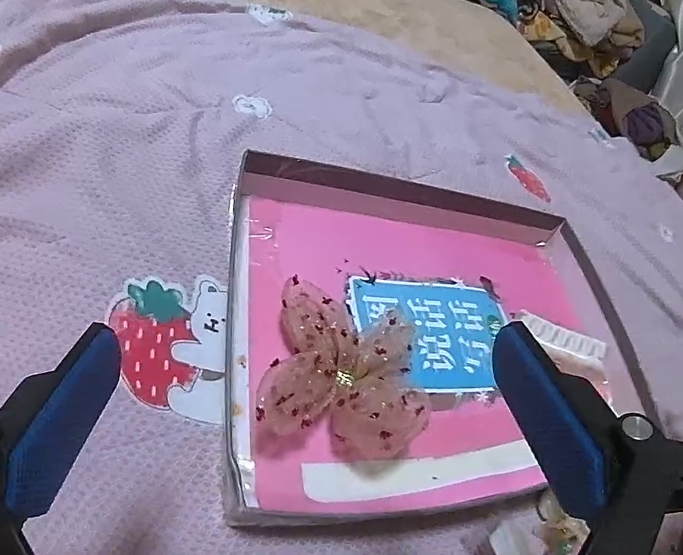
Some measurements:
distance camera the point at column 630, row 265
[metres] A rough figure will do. 0.45 m.
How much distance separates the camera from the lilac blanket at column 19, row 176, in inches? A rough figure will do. 9 in.
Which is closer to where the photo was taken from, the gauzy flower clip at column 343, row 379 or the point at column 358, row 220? The gauzy flower clip at column 343, row 379.
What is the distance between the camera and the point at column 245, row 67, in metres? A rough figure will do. 0.41 m.
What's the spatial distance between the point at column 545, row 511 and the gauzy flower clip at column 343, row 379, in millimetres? 160 mm.
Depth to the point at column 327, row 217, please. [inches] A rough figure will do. 13 in.
